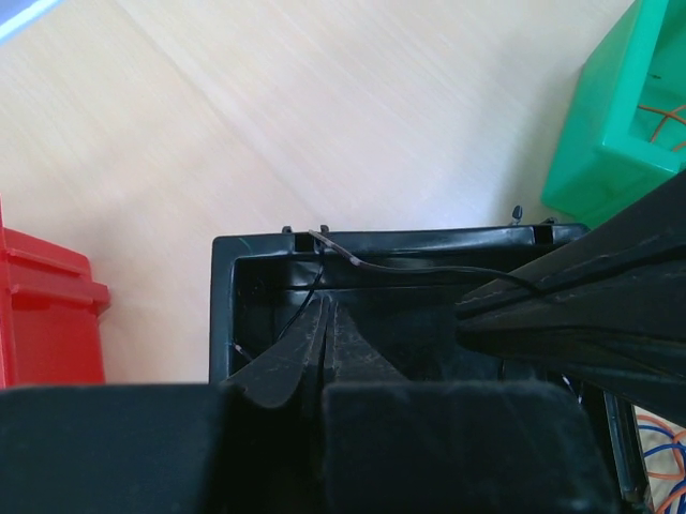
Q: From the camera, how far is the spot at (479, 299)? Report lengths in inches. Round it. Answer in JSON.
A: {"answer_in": 4}
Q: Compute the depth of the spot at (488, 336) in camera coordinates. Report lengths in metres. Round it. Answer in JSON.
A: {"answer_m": 0.11}
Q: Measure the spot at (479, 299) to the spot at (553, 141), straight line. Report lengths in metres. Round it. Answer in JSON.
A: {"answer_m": 0.18}
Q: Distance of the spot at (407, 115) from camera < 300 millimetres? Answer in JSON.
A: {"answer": true}
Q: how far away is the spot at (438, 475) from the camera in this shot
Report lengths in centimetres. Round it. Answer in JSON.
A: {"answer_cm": 3}
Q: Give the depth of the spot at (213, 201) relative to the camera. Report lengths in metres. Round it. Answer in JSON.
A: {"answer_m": 0.24}
